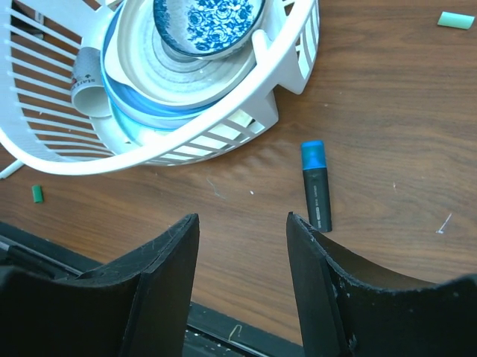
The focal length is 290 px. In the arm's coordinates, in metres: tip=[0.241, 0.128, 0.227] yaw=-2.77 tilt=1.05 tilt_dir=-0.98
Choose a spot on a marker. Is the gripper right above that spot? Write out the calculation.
Marker: pixel (315, 172)
Spot straight below the gripper: (309, 220)
Offset right in the image ~ 0.011 m
Offset up in the image ~ 0.054 m
Image right, in the arm's axes = (cos(yaw), sin(yaw)) = (cos(-2.77), sin(-2.77)) = (-0.932, -0.363)
Image up, in the arm's axes = (-sin(yaw), cos(yaw)) = (0.363, -0.932)
Move = offset right * image right + offset up * image up = 0.011 * (-0.932, -0.363) + 0.054 * (0.363, -0.932) = (0.009, -0.054) m
Target = tip + move = (0.241, 0.128) + (0.009, -0.054) = (0.250, 0.074) m
Length of the move = sqrt(0.009**2 + (-0.054)**2) = 0.055 m
Lined up (within 0.02 m)? 0.055 >= 0.02, so no
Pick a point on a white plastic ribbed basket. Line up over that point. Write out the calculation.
White plastic ribbed basket: pixel (100, 144)
Spot straight below the gripper: (309, 220)
Offset right in the image ~ -0.297 m
Offset up in the image ~ 0.113 m
Image right, in the arm's axes = (cos(yaw), sin(yaw)) = (cos(-2.77), sin(-2.77)) = (-0.932, -0.363)
Image up, in the arm's axes = (-sin(yaw), cos(yaw)) = (0.363, -0.932)
Move = offset right * image right + offset up * image up = -0.297 * (-0.932, -0.363) + 0.113 * (0.363, -0.932) = (0.318, 0.002) m
Target = tip + move = (0.241, 0.128) + (0.318, 0.002) = (0.559, 0.130) m
Length of the move = sqrt(0.318**2 + 0.002**2) = 0.318 m
Lined up to begin with (within 0.02 m)? 0.318 >= 0.02, so no
